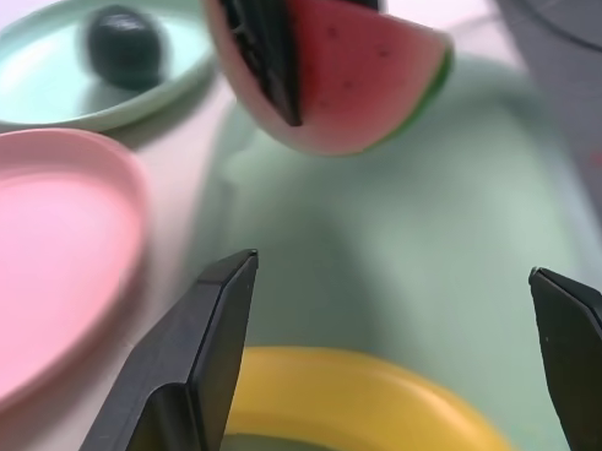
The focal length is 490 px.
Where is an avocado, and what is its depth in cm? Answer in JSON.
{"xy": [124, 47], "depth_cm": 32.6}
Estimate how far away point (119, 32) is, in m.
0.323
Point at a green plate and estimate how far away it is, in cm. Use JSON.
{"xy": [34, 91], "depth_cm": 36.3}
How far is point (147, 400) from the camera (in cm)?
7.5
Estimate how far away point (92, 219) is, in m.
0.273
